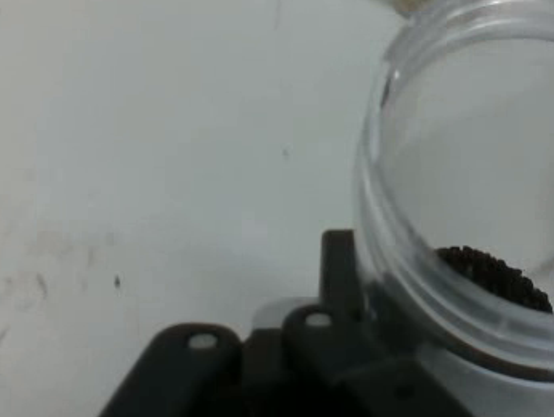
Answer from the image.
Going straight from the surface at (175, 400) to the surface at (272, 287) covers 9.5in.
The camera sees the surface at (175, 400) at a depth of 5.1in.
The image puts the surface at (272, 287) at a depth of 14.6in.
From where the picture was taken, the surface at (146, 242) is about 15.0in away.
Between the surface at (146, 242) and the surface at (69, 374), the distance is 2.2in.
